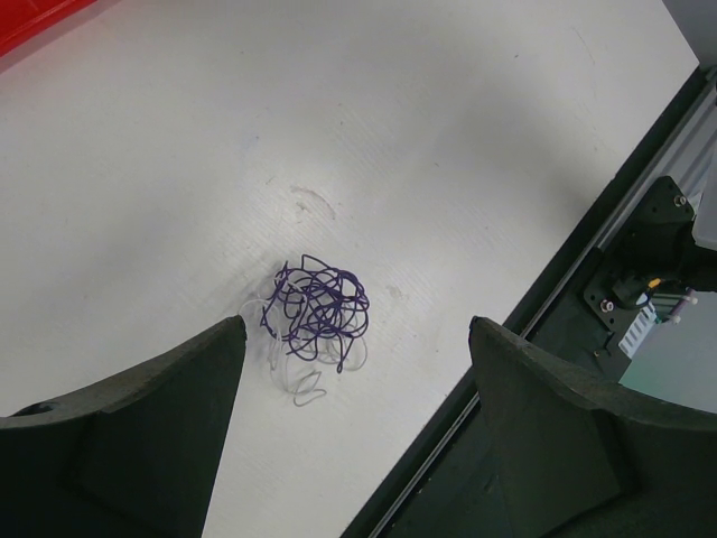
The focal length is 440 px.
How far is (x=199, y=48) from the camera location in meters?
0.354

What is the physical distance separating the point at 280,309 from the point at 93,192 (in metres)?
0.170

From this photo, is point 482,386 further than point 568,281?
No

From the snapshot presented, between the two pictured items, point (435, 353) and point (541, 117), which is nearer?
point (435, 353)

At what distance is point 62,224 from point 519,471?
0.351 meters

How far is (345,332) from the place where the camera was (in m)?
0.393

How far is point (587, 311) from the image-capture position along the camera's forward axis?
49.5 centimetres

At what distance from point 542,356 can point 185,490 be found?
0.292 ft

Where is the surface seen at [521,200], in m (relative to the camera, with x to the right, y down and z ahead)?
(0.170, -0.081, 0.466)

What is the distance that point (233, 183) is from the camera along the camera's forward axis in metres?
0.365

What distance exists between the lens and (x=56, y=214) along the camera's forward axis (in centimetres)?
32.2

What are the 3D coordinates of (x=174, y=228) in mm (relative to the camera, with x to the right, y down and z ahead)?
(-150, -38, 350)

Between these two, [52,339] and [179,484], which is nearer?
[179,484]

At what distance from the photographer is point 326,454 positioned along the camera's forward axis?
398 mm

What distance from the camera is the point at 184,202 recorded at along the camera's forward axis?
1.157 ft

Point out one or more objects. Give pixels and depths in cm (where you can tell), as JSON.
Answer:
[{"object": "white tabletop", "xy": [471, 135], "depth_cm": 44.3}, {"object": "purple cable", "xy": [327, 300]}, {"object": "white cable", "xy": [305, 387]}]

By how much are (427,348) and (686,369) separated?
375 millimetres

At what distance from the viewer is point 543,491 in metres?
0.091
